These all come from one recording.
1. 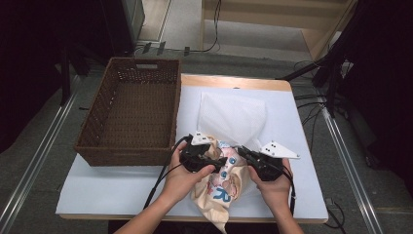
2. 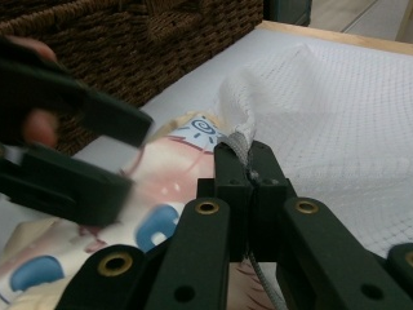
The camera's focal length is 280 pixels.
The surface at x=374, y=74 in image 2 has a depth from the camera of 30.1 centimeters.
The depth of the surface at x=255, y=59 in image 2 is 35.3 centimeters.
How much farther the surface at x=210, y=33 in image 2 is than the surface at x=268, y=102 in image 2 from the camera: 7.6 centimeters.
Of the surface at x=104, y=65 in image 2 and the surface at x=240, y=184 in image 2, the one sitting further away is the surface at x=104, y=65 in image 2.
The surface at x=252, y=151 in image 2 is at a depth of 9.9 centimeters.
